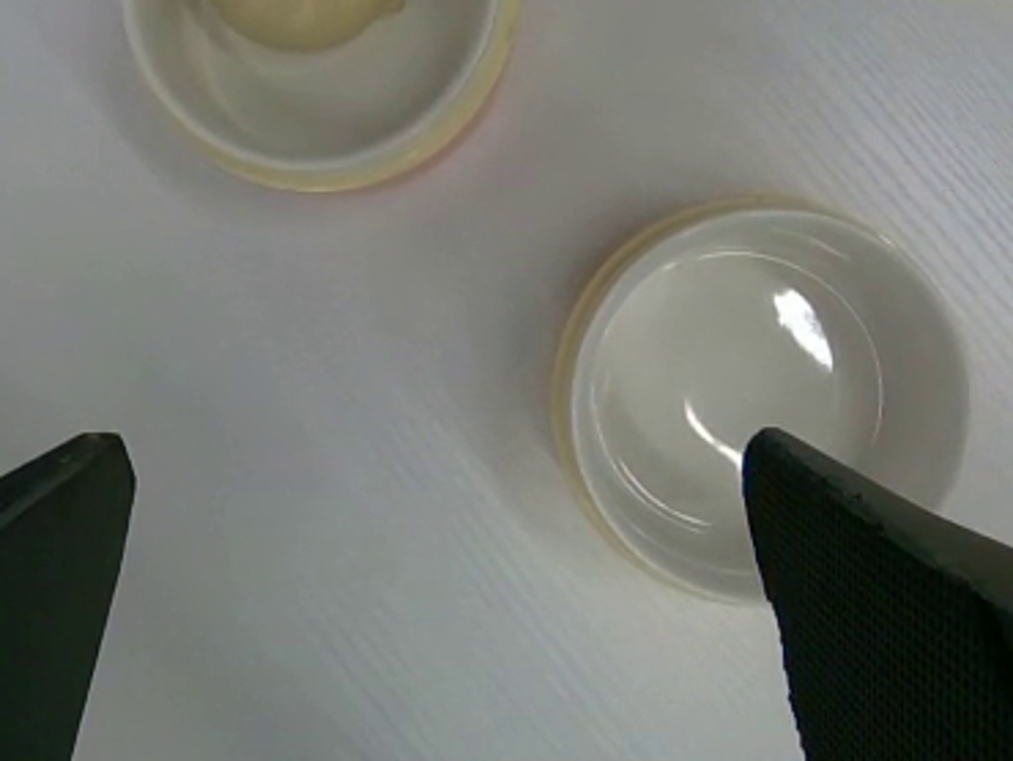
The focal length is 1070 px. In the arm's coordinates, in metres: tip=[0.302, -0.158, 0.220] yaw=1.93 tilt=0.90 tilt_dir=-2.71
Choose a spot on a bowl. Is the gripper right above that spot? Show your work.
Bowl: pixel (354, 113)
Where the gripper would land: (491, 394)
Error right in the picture ≈ -0.043 m
Error up in the picture ≈ 0.090 m
Picture right, in the arm's axes = (cos(yaw), sin(yaw)) = (cos(1.93), sin(1.93)) = (-0.352, 0.936)
Picture up, in the arm's axes = (-sin(yaw), cos(yaw)) = (-0.936, -0.352)
Move = error right * picture right + error up * picture up = -0.043 * (-0.352, 0.936) + 0.090 * (-0.936, -0.352) = (-0.069, -0.072) m
Target = tip + move = (0.302, -0.158) + (-0.069, -0.072) = (0.233, -0.230) m
Length of the move = sqrt((-0.069)^2 + (-0.072)^2) = 0.100 m
Lined up (within 0.02 m)? 0.100 >= 0.02, so no
